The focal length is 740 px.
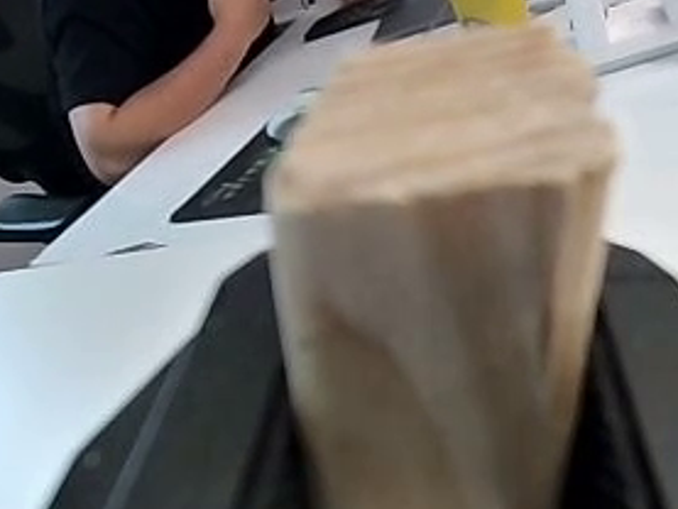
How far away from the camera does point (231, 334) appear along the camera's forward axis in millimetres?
71

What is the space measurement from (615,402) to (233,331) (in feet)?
0.115

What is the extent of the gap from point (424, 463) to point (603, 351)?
0.062ft

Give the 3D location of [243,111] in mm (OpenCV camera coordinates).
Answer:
(-121, -185, 968)

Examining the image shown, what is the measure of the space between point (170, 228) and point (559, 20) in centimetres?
45.9

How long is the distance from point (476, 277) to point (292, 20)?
1.286 meters

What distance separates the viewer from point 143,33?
1029 millimetres

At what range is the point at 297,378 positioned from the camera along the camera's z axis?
6.5 centimetres

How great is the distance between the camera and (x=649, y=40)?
59.2cm

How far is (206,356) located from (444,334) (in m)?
0.022

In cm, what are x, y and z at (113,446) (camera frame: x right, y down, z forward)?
(-1.8, 1.6, 6.5)

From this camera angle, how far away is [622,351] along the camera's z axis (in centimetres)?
6.4

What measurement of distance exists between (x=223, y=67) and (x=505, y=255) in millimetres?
1022

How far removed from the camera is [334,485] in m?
0.068

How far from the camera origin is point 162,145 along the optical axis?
981 millimetres

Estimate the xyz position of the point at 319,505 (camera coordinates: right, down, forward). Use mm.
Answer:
(-2, 23, 69)

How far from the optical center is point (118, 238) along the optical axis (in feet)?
2.526

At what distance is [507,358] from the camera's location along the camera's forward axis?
61 millimetres
